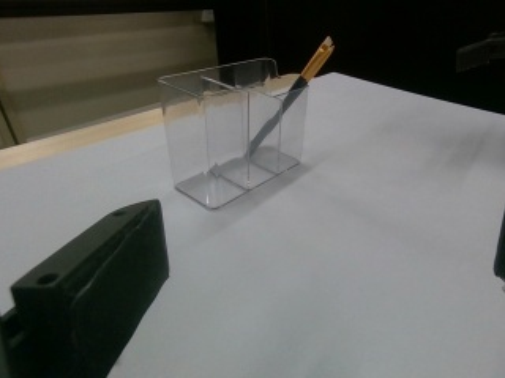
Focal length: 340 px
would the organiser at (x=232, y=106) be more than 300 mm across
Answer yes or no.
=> No
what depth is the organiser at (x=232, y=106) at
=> Looks like 26 cm.
